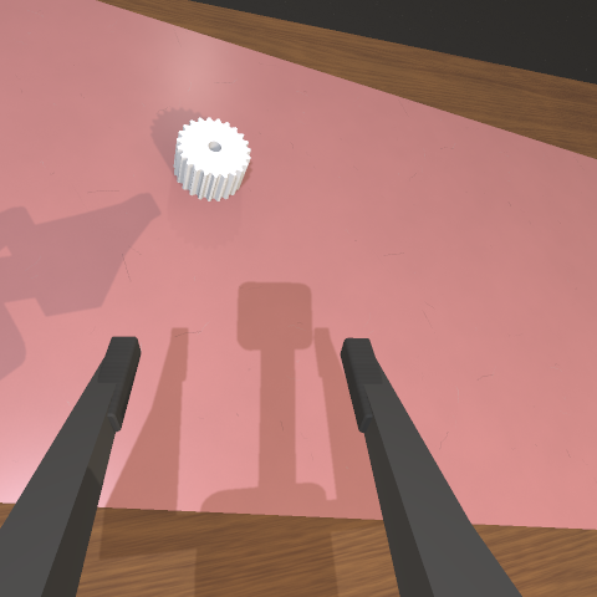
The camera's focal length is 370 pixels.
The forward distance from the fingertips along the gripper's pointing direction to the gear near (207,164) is 13.7 centimeters.
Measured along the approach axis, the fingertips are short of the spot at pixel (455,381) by 6.5 centimeters.
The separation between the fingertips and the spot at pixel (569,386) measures 27.1 centimeters.
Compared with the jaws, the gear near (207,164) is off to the left.
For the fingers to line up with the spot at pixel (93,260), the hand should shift 8.1 centimeters left.
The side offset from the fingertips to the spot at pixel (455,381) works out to 13.4 centimeters right.
